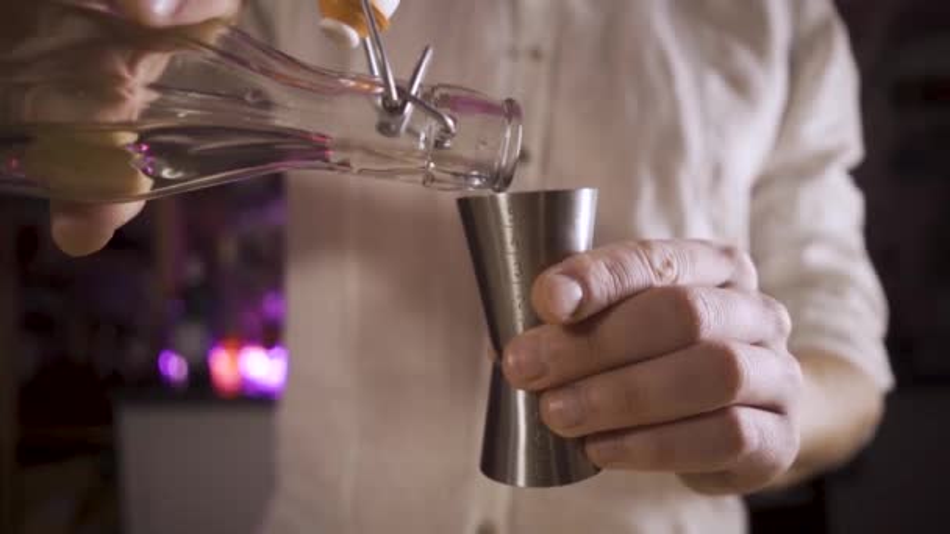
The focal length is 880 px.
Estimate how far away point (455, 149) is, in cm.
28.7
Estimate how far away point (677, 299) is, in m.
0.300
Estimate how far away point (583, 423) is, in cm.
29.5
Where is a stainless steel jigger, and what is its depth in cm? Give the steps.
Location: (511, 314)
Opposite edges: (524, 192), (524, 486)
Apparent size = 486 - 192 = 294 px
True size ≈ 9.9 cm
Depth = focal length * true size / apparent size = 880 * 9.9 / 294 = 29.6 cm
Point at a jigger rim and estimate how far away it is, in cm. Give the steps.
Location: (524, 194)
Opposite edges: (458, 199), (596, 188)
Apparent size = sqrt((596 - 458)^2 + (199 - 188)^2) = 138 px
True size ≈ 4.4 cm
Depth = focal length * true size / apparent size = 880 * 4.4 / 138 = 28.1 cm
